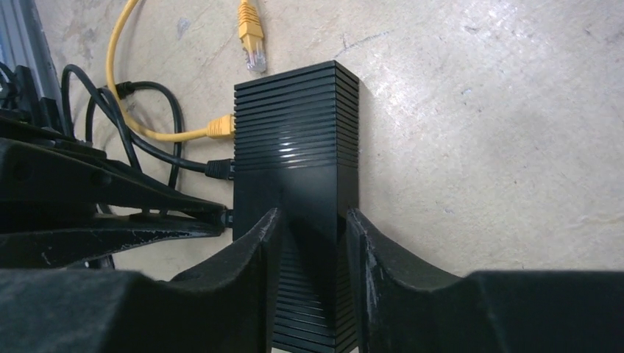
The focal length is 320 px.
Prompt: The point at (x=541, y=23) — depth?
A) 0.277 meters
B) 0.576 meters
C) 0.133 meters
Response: C

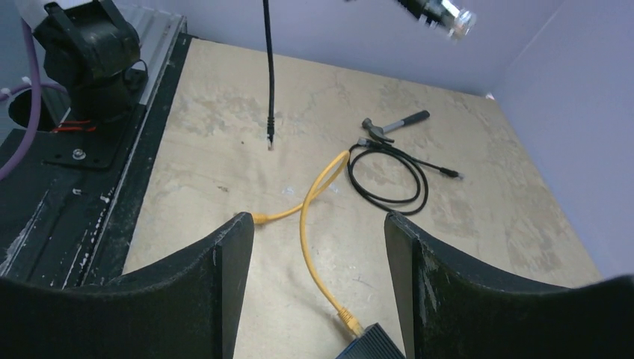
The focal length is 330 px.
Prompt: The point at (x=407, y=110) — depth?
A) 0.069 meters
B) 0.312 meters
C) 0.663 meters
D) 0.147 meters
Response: C

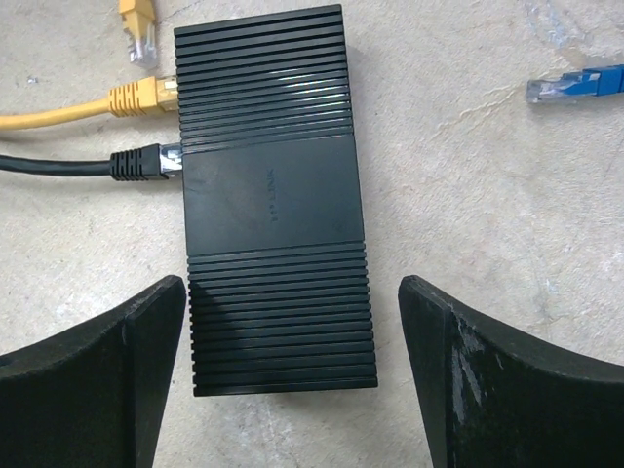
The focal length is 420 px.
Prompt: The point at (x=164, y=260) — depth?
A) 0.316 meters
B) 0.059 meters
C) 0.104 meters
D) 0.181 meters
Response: D

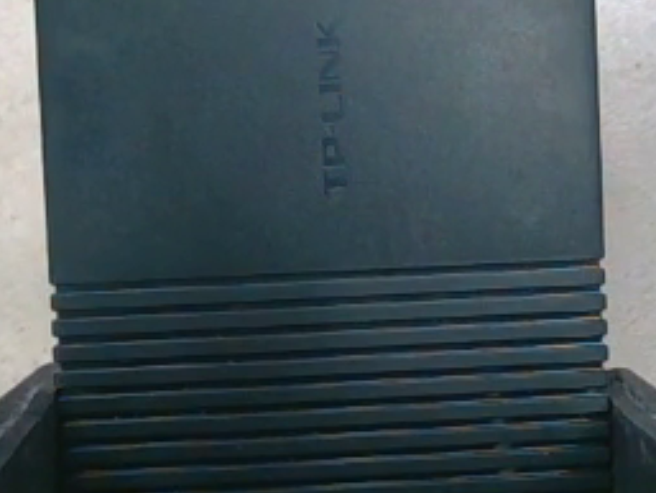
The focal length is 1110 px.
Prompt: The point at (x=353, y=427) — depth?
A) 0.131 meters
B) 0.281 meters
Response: A

